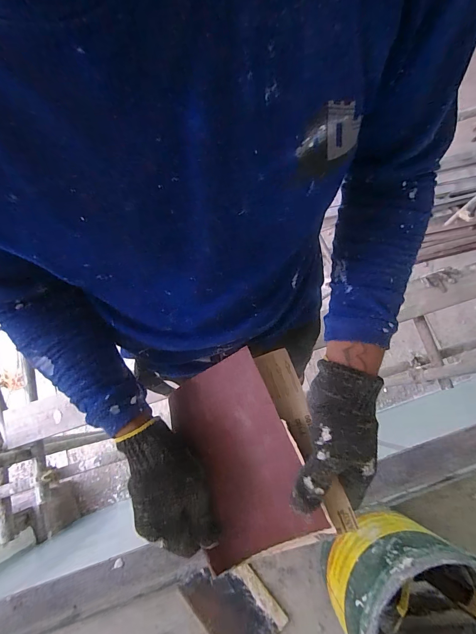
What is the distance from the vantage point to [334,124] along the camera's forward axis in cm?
20.7

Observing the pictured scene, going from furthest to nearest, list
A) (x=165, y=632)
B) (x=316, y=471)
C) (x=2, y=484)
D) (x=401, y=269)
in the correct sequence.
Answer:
(x=2, y=484)
(x=165, y=632)
(x=401, y=269)
(x=316, y=471)

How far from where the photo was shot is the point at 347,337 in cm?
32.6

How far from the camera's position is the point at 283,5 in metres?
0.154

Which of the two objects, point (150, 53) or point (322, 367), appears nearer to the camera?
point (150, 53)

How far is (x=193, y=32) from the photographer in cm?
15.4

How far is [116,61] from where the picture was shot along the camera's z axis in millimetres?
157

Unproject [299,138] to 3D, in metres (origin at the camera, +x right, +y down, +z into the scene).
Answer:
(0.038, -0.109, 0.207)

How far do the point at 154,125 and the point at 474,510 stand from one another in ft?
2.117

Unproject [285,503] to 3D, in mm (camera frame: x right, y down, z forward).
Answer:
(49, 193, 333)

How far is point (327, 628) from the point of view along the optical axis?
44.8 centimetres

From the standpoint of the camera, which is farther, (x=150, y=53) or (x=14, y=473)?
(x=14, y=473)

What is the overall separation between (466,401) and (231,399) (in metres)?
1.528

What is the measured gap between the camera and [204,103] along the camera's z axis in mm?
178

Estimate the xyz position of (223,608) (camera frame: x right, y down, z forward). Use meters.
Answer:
(-0.020, 0.415, 0.458)

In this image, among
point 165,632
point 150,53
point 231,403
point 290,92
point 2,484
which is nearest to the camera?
point 150,53

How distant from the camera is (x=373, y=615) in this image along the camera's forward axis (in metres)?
0.291

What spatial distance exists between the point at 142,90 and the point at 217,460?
1.120 ft

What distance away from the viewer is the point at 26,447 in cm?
133.1

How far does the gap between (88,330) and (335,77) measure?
32.6 centimetres

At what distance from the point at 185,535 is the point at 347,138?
36.8 centimetres

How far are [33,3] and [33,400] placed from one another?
1.539m

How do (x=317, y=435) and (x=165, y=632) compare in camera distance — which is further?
(x=165, y=632)
